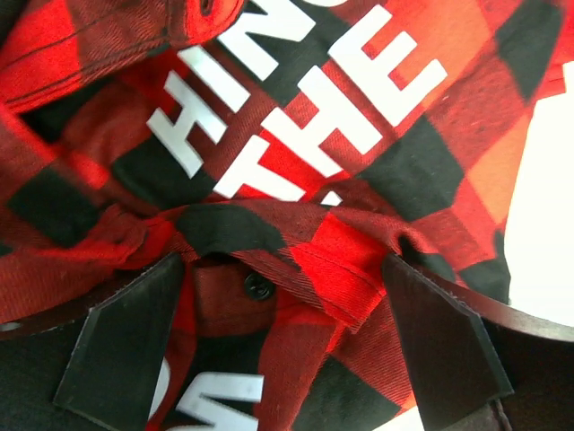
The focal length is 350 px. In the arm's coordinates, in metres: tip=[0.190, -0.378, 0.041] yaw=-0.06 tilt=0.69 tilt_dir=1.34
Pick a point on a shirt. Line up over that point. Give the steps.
Shirt: at (296, 108)
Spot straight below the gripper: (283, 264)
Error right in the picture ≈ 0.002 m
Error up in the picture ≈ 0.063 m
Picture right, in the arm's axes = (cos(yaw), sin(yaw)) = (cos(-0.06), sin(-0.06)) = (0.998, -0.060)
Picture up, in the arm's axes = (-sin(yaw), cos(yaw)) = (0.060, 0.998)
Move = error right · picture right + error up · picture up = 0.002 · (0.998, -0.060) + 0.063 · (0.060, 0.998) = (0.006, 0.063) m
Goal = tip + move = (0.190, -0.378) + (0.006, 0.063) = (0.196, -0.315) m
Distance to move = √(0.006² + 0.063²) = 0.063 m
Lined up before the move (within 0.02 m)? 0.063 ≥ 0.02, so no
